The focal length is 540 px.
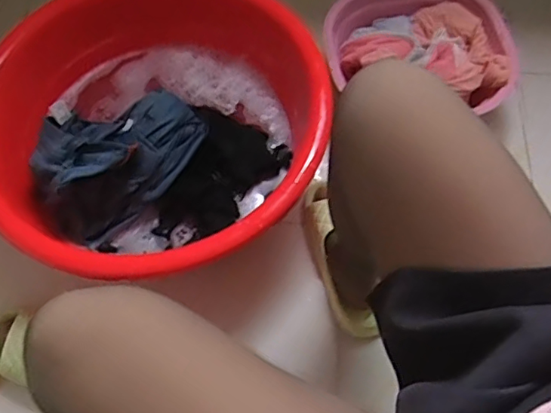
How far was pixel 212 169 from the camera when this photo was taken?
2.924 ft

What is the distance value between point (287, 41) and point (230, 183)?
246 millimetres

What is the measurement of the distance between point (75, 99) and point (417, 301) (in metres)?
0.73

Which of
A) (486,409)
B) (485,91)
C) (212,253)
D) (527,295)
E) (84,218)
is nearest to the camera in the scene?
(486,409)

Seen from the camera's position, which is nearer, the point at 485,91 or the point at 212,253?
the point at 212,253

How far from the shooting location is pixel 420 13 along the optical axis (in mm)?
1005

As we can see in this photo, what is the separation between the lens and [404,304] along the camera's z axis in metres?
0.48

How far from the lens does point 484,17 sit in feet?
3.31

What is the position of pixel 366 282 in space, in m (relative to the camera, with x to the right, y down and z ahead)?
(0.132, 0.111, 0.786)

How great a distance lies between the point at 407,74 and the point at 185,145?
1.485 ft

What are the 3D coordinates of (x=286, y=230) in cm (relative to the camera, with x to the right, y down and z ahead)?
(1.9, 4.2, 93.0)

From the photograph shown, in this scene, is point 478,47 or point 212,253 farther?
point 478,47

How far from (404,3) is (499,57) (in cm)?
22.0

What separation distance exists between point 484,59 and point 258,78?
1.322ft

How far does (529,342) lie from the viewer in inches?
15.60

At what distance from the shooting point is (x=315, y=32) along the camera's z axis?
133.4cm

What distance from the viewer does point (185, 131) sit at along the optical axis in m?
0.85

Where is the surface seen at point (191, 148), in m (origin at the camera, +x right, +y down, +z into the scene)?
(-0.134, -0.092, 0.863)

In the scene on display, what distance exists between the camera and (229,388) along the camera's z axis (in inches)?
16.46

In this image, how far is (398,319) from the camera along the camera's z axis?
0.47 m

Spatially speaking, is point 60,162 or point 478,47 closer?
point 60,162

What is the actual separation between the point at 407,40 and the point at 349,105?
0.48 metres

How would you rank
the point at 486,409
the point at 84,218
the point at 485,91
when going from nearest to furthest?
1. the point at 486,409
2. the point at 84,218
3. the point at 485,91
